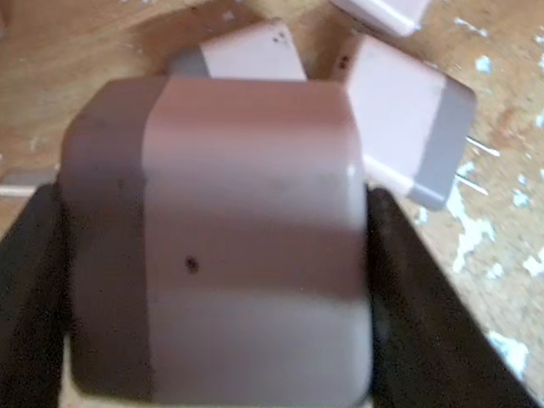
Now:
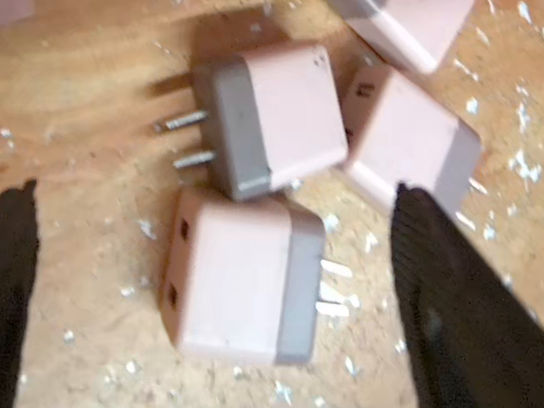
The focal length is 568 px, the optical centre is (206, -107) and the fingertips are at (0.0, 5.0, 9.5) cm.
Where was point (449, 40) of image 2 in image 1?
out of view
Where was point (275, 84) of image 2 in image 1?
[234, 69]
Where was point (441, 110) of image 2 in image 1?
[425, 71]
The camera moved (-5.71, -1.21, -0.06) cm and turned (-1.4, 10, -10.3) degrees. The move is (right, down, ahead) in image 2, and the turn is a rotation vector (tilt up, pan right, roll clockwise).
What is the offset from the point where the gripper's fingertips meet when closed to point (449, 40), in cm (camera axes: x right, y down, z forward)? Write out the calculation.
Match in image 1: out of view, so can't triangulate
Depth by eye ≈ 21.8 cm
Right of the camera ≈ 9.3 cm
Down from the camera ≈ 5.3 cm
From the fingertips = (right, down, depth) - fingertips = (9.3, 5.3, 21.8) - (0.0, 5.0, 9.5) = (9.3, 0.3, 12.3) cm
Is that point where the fingertips would close? no
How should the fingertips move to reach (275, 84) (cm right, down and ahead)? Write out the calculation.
Match in image 1: (234, 69)
Lens distortion: small
Corrected for the turn = (234, 69) rotated by (1.4, -10, 10.3) degrees = (104, 49)
Disparity in x = 104 - 275 = -171 px
Pixels from centre = 104 - 206 = -102 px
Depth = (focal length × move right - pixels from centre × move ahead) / disparity = (568 × (-5.71) - (-102) × (-0.06)) / (-171) = (-3243.28 - 6.12) / (-171) = -3249.4 / (-171) = 19.0 cm
Right of the camera ≈ 2.3 cm
Down from the camera ≈ 6.0 cm
From the fingertips = (right, down, depth) - fingertips = (2.3, 6.0, 19.0) - (0.0, 5.0, 9.5) = (2.3, 1.0, 9.5) cm
Is that point where the fingertips would close? no
